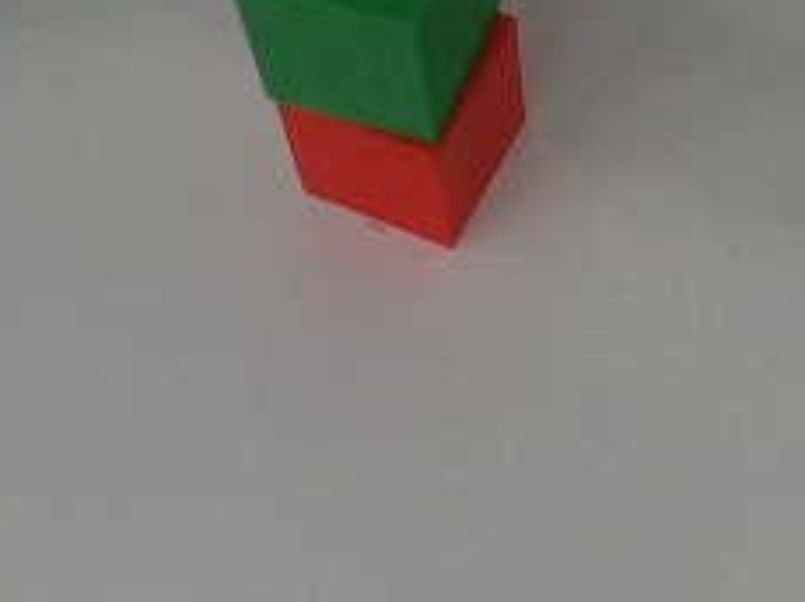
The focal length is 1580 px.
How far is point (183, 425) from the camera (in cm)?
41.9
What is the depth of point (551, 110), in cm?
46.0
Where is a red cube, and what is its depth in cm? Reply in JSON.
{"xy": [400, 180], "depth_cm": 42.6}
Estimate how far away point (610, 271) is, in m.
0.429
